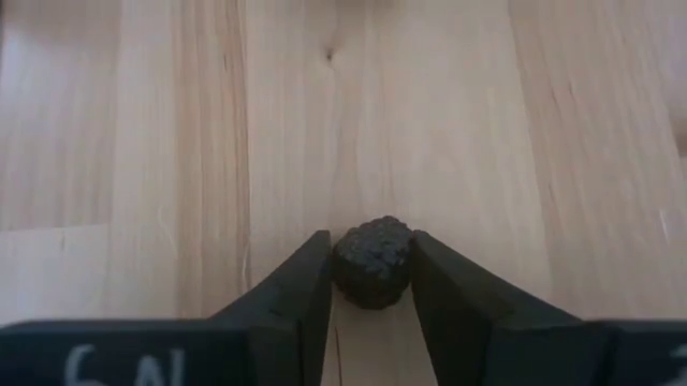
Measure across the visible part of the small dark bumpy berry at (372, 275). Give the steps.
Physical size ≈ 2.3 cm
Endpoints: (372, 221), (372, 309)
Size in pixels = 309 - 221 = 88 px
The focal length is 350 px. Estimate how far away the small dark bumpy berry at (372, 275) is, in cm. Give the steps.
Depth = focal length · physical size / size in pixels = 350 · 2.3 / 88 = 9.1 cm
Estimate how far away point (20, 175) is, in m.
0.112
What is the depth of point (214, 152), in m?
0.110
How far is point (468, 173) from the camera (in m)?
0.107
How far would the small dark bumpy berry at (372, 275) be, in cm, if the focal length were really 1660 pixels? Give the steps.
Depth = focal length · physical size / size in pixels = 1660 · 2.3 / 88 = 43.4 cm
